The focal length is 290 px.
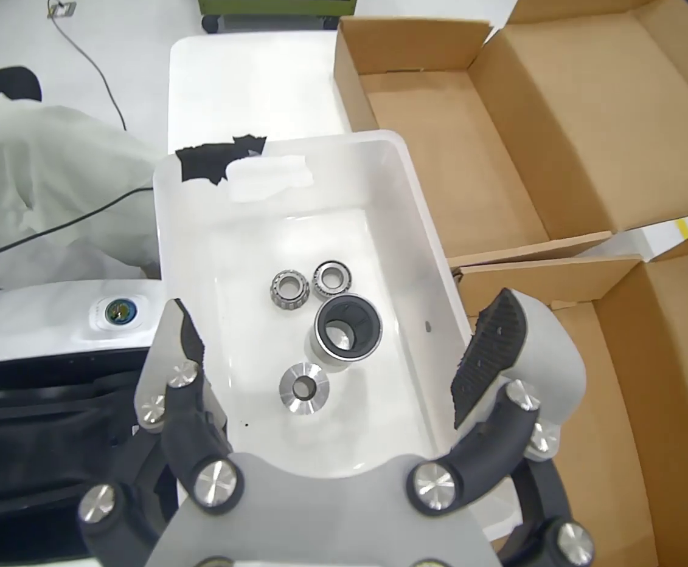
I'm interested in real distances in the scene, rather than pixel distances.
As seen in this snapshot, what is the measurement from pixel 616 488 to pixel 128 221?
733mm

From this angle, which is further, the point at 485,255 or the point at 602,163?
the point at 602,163

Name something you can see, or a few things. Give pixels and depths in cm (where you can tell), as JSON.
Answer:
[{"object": "clear plastic bin", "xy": [349, 157]}, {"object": "black-lined steel sleeve", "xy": [346, 330], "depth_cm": 24.1}]

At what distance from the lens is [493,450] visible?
0.066 m

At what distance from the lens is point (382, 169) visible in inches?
10.45

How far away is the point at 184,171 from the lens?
21.8cm

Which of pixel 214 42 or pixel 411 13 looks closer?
pixel 214 42

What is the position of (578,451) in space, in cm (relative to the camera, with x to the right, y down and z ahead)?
(22.7, 16.3, 26.7)

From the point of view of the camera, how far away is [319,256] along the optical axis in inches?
11.86

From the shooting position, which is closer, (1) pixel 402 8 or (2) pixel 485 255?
(2) pixel 485 255

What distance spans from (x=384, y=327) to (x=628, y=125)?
0.357 m

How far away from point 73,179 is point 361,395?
0.467m

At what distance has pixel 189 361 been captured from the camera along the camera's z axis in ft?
0.288

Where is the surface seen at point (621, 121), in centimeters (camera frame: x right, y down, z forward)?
(31.3, -18.3, 30.5)

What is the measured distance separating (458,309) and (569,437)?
0.671ft

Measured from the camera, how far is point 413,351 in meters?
0.274

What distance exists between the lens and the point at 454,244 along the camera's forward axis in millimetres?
321

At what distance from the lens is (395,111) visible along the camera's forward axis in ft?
1.209
